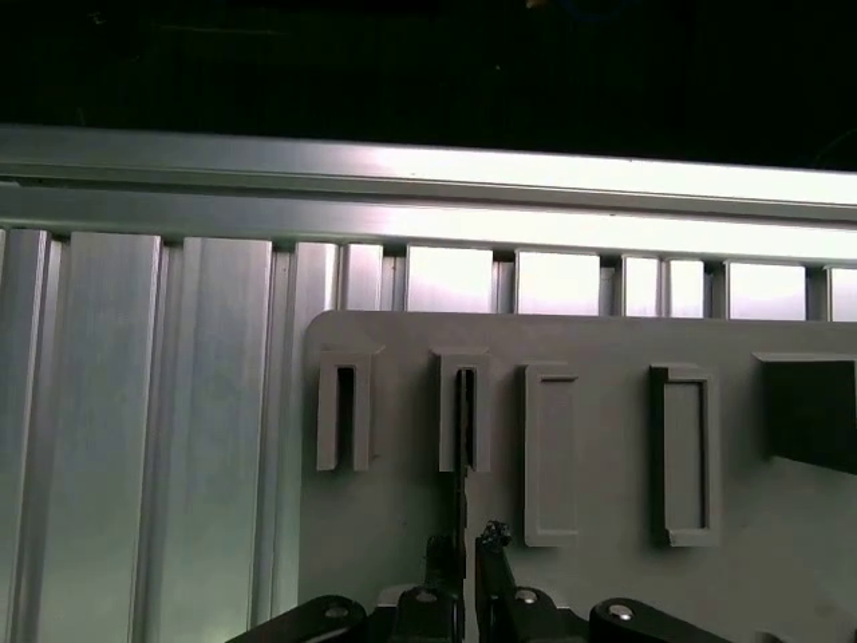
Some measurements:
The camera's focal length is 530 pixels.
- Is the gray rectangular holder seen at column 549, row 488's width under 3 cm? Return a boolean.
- True
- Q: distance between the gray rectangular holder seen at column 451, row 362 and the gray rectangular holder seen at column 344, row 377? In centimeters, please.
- It comes to 3.3 cm.
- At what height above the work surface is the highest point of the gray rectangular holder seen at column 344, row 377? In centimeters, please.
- Its top is 3.0 cm up.
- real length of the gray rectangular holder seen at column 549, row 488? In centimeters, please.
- I'd say 5.8 cm.
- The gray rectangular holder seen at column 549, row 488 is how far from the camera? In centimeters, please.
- Somewhere near 17.2 cm.
